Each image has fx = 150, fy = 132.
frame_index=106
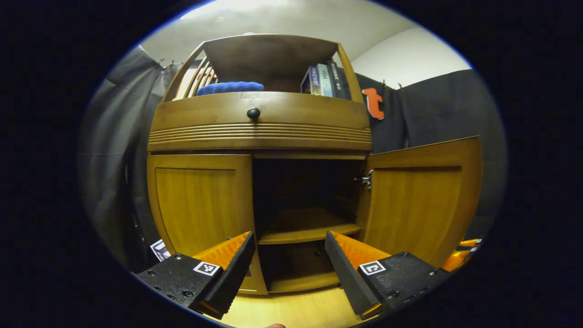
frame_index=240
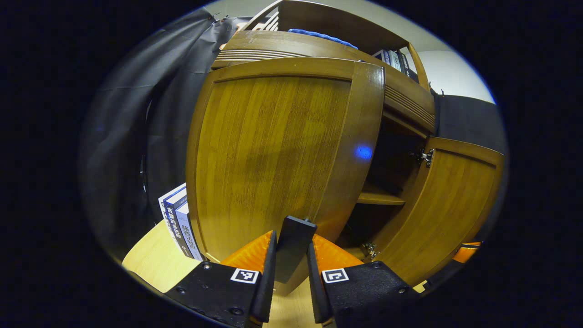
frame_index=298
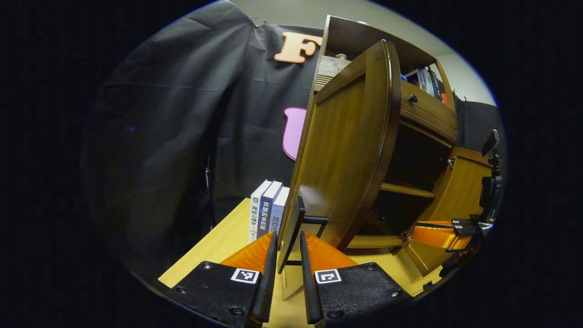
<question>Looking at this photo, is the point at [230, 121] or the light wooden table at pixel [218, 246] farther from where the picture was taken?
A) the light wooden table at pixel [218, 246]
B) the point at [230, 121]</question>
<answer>B</answer>
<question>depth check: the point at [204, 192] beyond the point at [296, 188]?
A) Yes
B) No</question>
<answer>A</answer>
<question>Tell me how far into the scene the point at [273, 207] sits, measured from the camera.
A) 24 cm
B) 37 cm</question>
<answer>B</answer>
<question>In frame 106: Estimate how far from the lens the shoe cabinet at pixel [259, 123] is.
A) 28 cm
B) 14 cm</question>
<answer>A</answer>
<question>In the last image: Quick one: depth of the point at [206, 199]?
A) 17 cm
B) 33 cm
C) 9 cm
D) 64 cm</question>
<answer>D</answer>
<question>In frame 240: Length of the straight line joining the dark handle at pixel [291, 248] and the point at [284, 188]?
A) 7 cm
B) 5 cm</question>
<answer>A</answer>
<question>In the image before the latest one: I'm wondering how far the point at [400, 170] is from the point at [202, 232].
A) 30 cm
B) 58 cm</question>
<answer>B</answer>
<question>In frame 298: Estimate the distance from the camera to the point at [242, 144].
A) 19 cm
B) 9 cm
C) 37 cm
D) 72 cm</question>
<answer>D</answer>
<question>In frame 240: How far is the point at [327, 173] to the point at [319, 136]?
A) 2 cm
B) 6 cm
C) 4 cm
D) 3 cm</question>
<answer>C</answer>
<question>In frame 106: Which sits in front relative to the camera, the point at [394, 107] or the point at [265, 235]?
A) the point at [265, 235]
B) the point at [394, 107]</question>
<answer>A</answer>
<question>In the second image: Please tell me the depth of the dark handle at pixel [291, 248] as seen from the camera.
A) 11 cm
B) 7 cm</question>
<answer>A</answer>
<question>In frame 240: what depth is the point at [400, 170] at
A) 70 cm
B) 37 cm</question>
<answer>B</answer>
